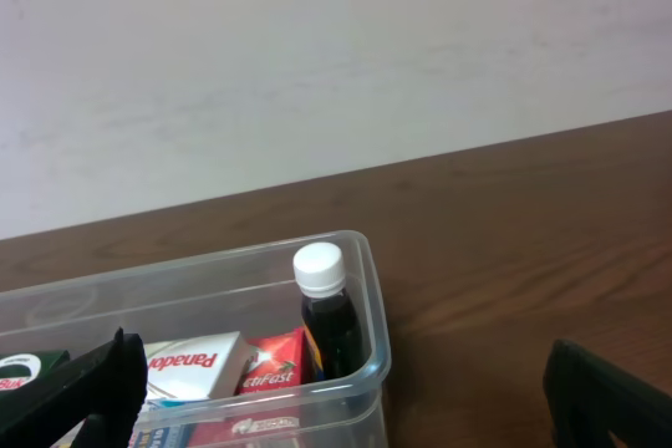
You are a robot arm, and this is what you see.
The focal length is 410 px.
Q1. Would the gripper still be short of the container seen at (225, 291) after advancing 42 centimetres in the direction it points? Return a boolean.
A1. False

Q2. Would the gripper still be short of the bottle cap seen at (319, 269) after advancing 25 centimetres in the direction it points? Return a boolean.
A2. False

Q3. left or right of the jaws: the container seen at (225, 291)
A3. left

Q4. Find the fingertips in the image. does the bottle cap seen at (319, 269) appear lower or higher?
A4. Higher

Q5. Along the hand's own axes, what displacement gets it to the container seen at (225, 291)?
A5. Left 8.6 centimetres / down 9.5 centimetres / forward 17.0 centimetres

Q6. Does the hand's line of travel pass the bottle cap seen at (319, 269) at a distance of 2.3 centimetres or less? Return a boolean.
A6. False

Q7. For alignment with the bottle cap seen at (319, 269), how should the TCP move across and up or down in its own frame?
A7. Left 1.4 centimetres / down 4.2 centimetres

